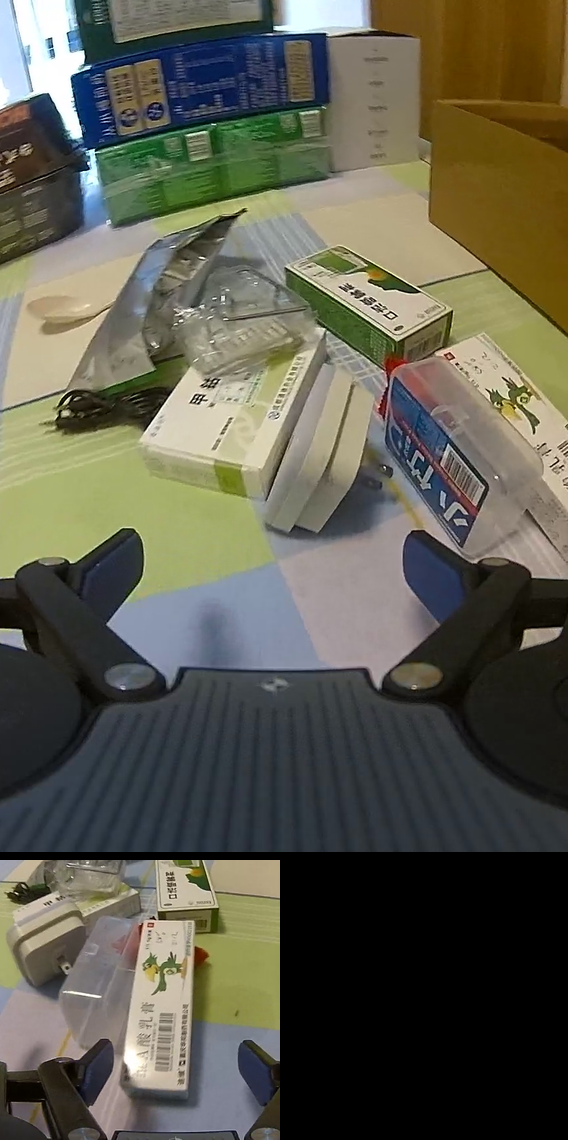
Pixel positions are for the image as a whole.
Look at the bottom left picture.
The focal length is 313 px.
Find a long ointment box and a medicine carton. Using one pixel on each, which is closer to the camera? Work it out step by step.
Long ointment box: at (161, 1004), depth ≈ 19.3 cm
Medicine carton: at (186, 889), depth ≈ 29.4 cm
Comparison: 19.3 < 29.4
Closer to the camera: long ointment box
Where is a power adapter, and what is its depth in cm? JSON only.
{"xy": [47, 944], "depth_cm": 21.8}
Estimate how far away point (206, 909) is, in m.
0.276
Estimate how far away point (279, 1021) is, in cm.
22.4
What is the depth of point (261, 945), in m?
0.282
